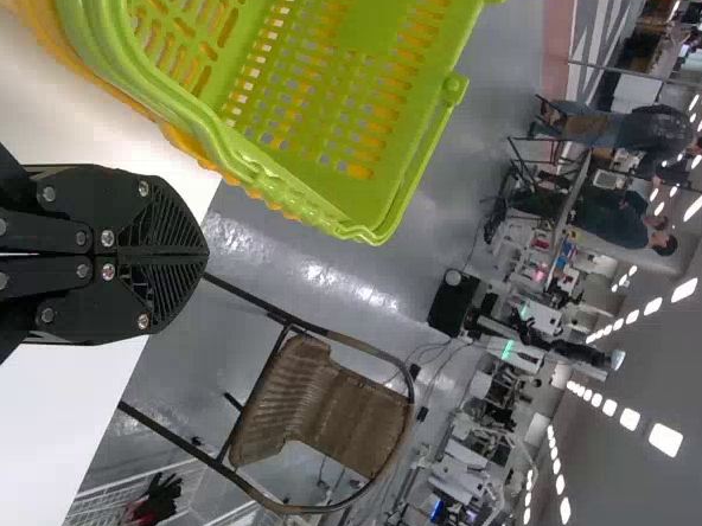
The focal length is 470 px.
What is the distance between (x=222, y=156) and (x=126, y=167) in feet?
0.828

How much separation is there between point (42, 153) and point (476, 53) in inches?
124.22

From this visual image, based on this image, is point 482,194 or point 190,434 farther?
point 482,194

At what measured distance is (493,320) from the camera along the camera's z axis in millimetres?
4344

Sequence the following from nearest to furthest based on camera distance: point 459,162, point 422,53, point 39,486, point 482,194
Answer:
point 422,53
point 39,486
point 459,162
point 482,194

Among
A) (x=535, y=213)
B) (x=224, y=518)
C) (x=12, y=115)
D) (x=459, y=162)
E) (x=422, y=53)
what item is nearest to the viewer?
(x=12, y=115)

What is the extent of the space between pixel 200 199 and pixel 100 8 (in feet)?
1.184

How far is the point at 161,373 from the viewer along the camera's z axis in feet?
5.234

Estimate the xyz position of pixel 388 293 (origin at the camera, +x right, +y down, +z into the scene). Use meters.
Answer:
(0.254, 0.206, 3.215)

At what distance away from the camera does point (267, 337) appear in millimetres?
2076

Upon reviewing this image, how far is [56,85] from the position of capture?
0.319 metres

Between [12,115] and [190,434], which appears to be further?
[190,434]

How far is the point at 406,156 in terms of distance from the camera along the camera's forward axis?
1.136ft

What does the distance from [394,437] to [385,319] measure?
1.717 m

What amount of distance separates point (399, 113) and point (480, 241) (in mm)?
4954

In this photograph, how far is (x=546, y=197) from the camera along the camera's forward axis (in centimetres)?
525.5

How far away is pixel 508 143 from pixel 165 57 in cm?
465.7

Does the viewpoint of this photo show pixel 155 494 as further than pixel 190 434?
No

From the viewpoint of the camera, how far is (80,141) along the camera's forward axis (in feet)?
1.140

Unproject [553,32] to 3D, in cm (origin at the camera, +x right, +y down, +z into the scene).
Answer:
(198.6, -227.4, 452.6)

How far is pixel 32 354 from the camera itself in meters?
0.383

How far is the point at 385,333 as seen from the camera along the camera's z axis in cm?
350.9

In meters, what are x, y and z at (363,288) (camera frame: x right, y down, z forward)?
(0.074, 0.152, 2.813)
